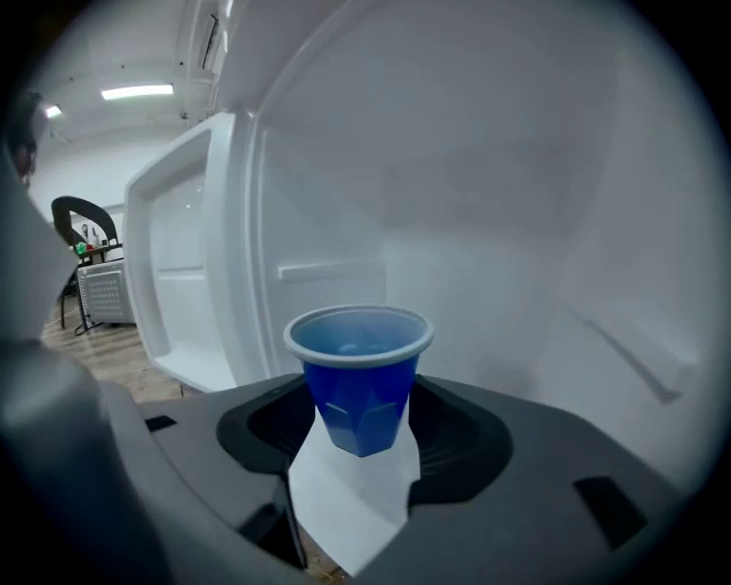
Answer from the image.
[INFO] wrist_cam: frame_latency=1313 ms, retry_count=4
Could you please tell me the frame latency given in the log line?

1313 ms

How much farther off is the spot at pixel <303, 243> than the small blue cup at <360, 367>?

3.7 in

What's the 3D distance the spot at pixel <227, 330> to the small blue cup at <360, 367>?

6.3 in

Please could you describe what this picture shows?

A blue plastic cup with a white rim is held by a dark gripper in front of a white compartment with its door open, with a chair and a wooden-looking floor in the background.

Relative to the spot at pixel <306, 186>, how far back does the spot at pixel <375, 199> sit?

2.4 in

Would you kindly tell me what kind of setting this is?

A room with an open white appliance-like compartment

I want the one farther from the camera, the spot at pixel <364, 301> or the spot at pixel <504, 306>.

the spot at pixel <364, 301>

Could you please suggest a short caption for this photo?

Blue cup held in a gripper

